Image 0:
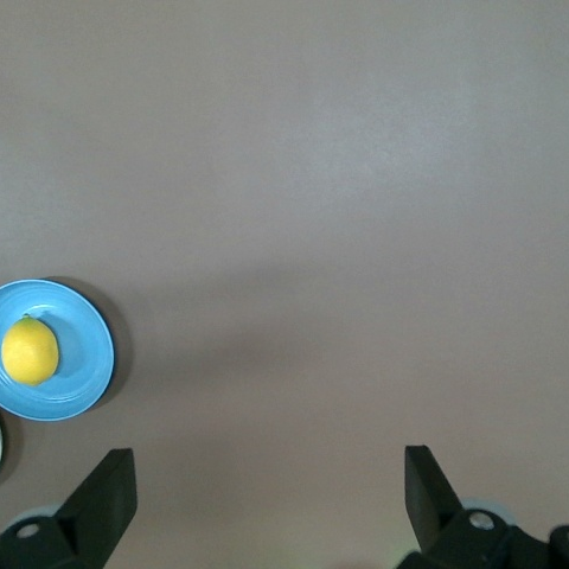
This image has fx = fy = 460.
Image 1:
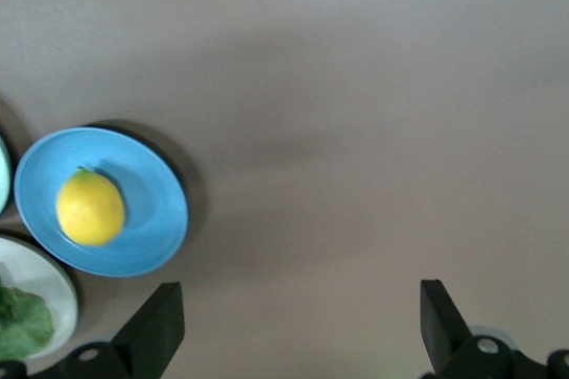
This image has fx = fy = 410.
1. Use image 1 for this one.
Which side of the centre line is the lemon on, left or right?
left
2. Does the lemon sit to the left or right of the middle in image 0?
left
